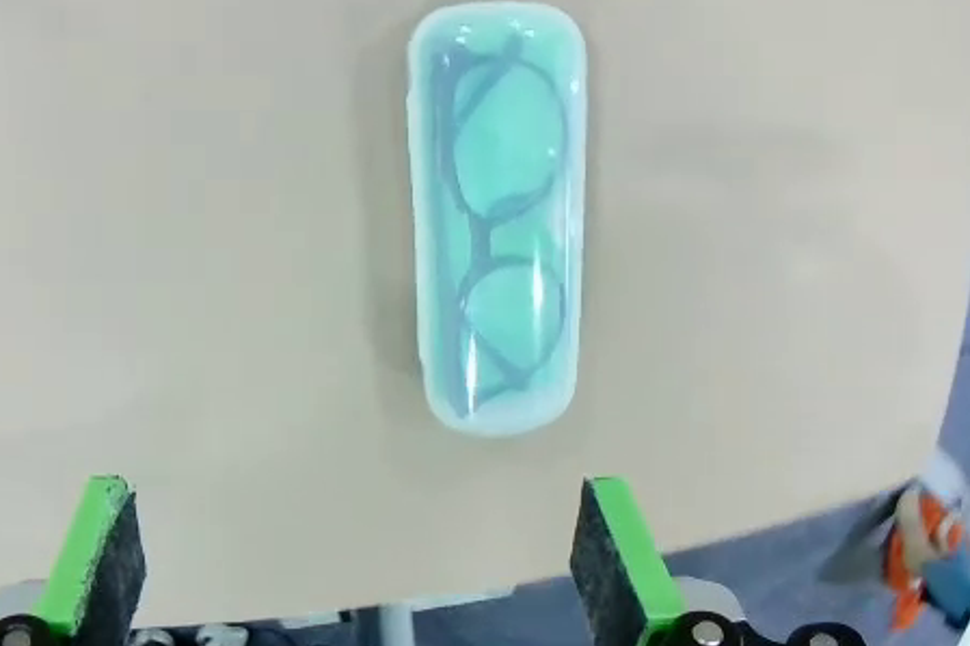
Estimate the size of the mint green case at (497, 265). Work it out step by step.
Physical size ≈ 16.0 cm
Endpoints: (497, 3), (497, 435)
Apparent size = 435 − 3 = 432 px
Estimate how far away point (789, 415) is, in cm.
35.3
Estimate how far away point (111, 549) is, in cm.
11.8
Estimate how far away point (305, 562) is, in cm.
35.8
